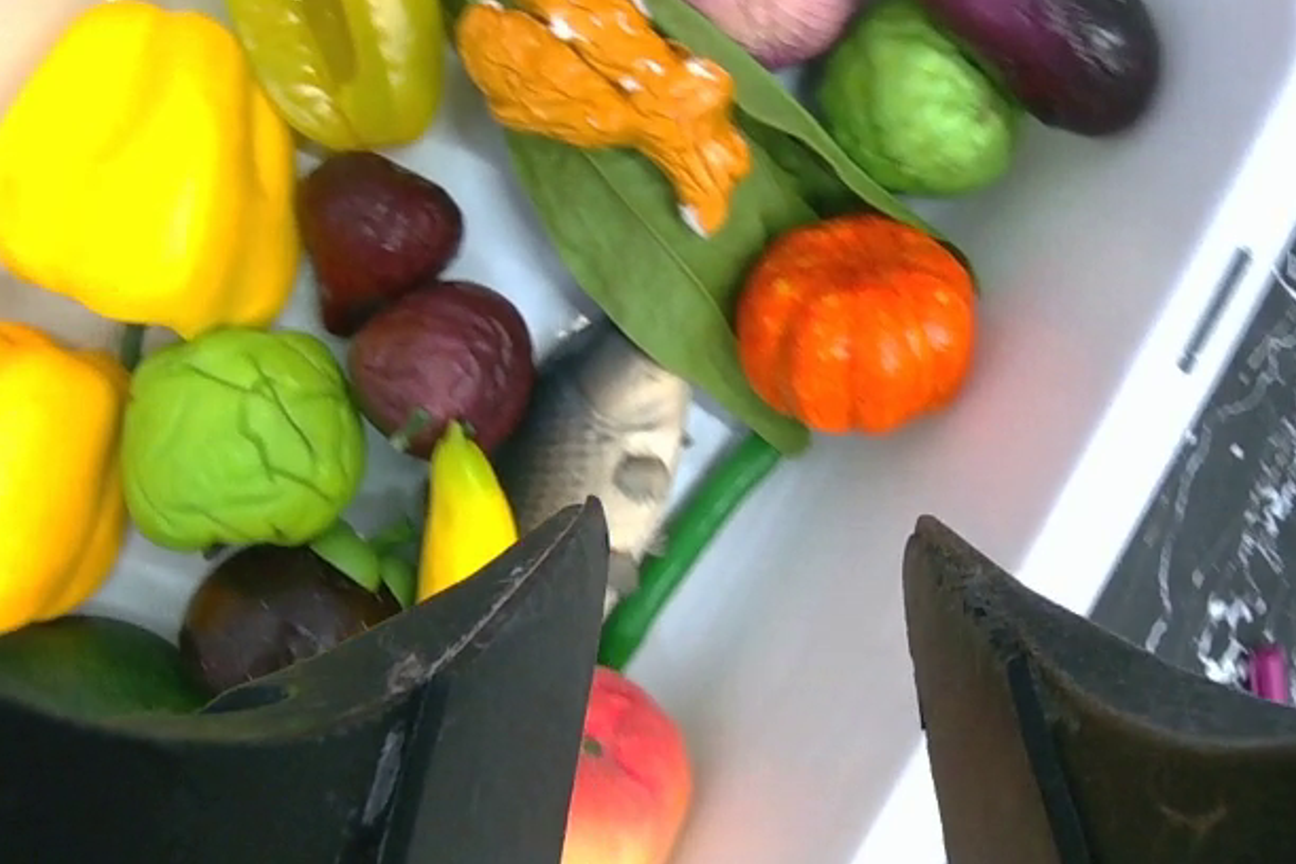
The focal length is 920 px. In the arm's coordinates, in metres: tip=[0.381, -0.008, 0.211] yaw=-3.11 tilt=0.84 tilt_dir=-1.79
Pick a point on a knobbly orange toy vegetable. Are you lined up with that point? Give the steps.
Knobbly orange toy vegetable: pixel (856, 289)
Where the gripper would land if lowered straight down: (629, 446)
Offset right in the image ≈ 0.062 m
Offset up in the image ≈ 0.049 m
Image right, in the arm's axes = (cos(yaw), sin(yaw)) = (cos(-3.11), sin(-3.11)) = (-1.000, -0.032)
Image up, in the arm's axes = (-sin(yaw), cos(yaw)) = (0.032, -1.000)
Move = offset right × image right + offset up × image up = 0.062 × (-1.000, -0.032) + 0.049 × (0.032, -1.000) = (-0.060, -0.051) m
New position = tip + move = (0.381, -0.008) + (-0.060, -0.051) = (0.321, -0.059) m
Distance to move = √((-0.060)² + (-0.051)²) = 0.079 m
Lined up (within 0.02 m)? 0.079 ≥ 0.02, so no
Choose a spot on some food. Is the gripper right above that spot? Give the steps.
Food: pixel (134, 166)
Where the gripper would land if lowered straight down: (629, 446)
Offset right in the image ≈ -0.133 m
Offset up in the image ≈ 0.078 m
Image right, in the arm's axes = (cos(yaw), sin(yaw)) = (cos(-3.11), sin(-3.11)) = (-1.000, -0.032)
Image up, in the arm's axes = (-sin(yaw), cos(yaw)) = (0.032, -1.000)
Move = offset right × image right + offset up × image up = -0.133 × (-1.000, -0.032) + 0.078 × (0.032, -1.000) = (0.135, -0.074) m
New position = tip + move = (0.381, -0.008) + (0.135, -0.074) = (0.516, -0.082) m
Distance to move = √(0.135² + (-0.074)²) = 0.154 m
Lined up (within 0.02 m)? 0.154 ≥ 0.02, so no
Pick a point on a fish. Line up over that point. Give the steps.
Fish: pixel (596, 443)
Where the gripper would land if lowered straight down: (629, 446)
Offset right in the image ≈ -0.011 m
Offset up in the image ≈ 0.000 m
Image right, in the arm's axes = (cos(yaw), sin(yaw)) = (cos(-3.11), sin(-3.11)) = (-1.000, -0.032)
Image up, in the arm's axes = (-sin(yaw), cos(yaw)) = (0.032, -1.000)
Move = offset right × image right + offset up × image up = -0.011 × (-1.000, -0.032) + 0.000 × (0.032, -1.000) = (0.011, 0.000) m
New position = tip + move = (0.381, -0.008) + (0.011, 0.000) = (0.392, -0.008) m
Distance to move = √(0.011² + 0.000²) = 0.011 m
Lined up before the move (within 0.02 m)? 0.011 < 0.02, so yes
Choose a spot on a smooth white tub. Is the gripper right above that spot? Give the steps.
Smooth white tub: pixel (1106, 240)
Where the gripper would land if lowered straight down: (629, 446)
Offset right in the image ≈ 0.131 m
Offset up in the image ≈ 0.063 m
Image right, in the arm's axes = (cos(yaw), sin(yaw)) = (cos(-3.11), sin(-3.11)) = (-1.000, -0.032)
Image up, in the arm's axes = (-sin(yaw), cos(yaw)) = (0.032, -1.000)
Move = offset right × image right + offset up × image up = 0.131 × (-1.000, -0.032) + 0.063 × (0.032, -1.000) = (-0.129, -0.067) m
New position = tip + move = (0.381, -0.008) + (-0.129, -0.067) = (0.252, -0.075) m
Distance to move = √((-0.129)² + (-0.067)²) = 0.145 m
Lined up (within 0.02 m)? 0.145 ≥ 0.02, so no
